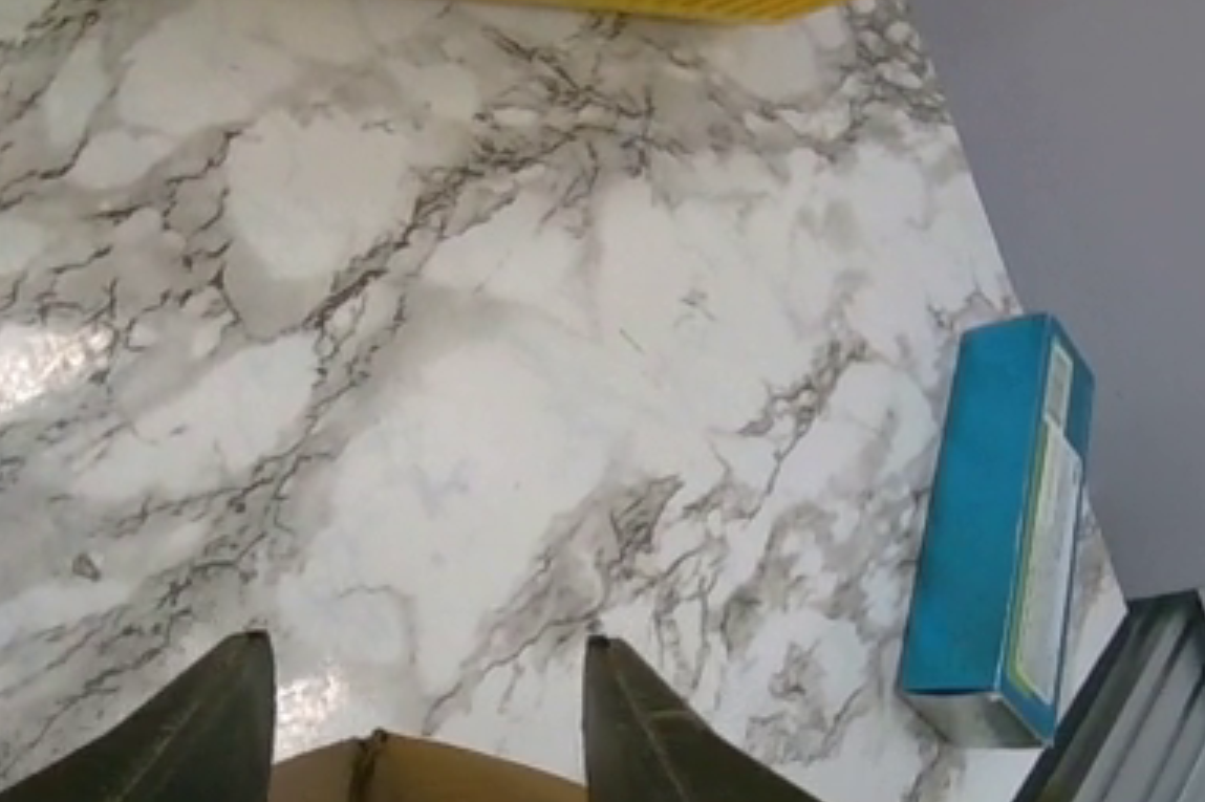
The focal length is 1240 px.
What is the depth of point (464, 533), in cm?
34.1
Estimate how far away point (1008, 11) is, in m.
0.586
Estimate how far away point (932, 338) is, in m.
0.539
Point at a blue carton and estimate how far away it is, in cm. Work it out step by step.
Pixel: (989, 608)
Endpoints: (926, 521), (1073, 537)
Apparent size = √((1073 − 926)² + (537 − 521)²) = 148 px
Physical size ≈ 6.0 cm
Depth = focal length × physical size / apparent size = 1240 × 6.0 / 148 = 50.3 cm
